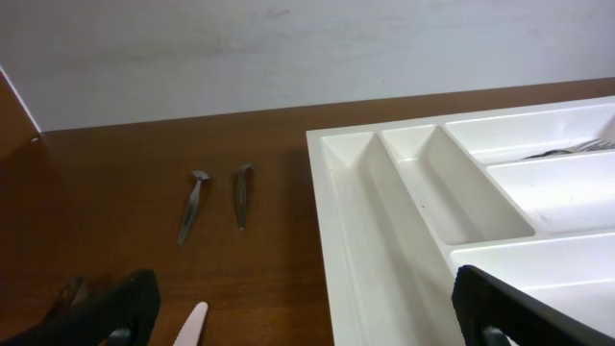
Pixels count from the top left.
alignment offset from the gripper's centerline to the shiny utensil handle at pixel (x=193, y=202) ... 14.6 cm to the left and 13.4 cm down
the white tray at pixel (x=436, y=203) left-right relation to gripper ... right
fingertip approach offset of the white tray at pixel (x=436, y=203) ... 23.7 cm
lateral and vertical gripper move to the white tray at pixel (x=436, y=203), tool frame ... 14.7 cm to the right and 11.6 cm down
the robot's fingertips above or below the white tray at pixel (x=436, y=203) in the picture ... below
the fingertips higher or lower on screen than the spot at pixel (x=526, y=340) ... higher
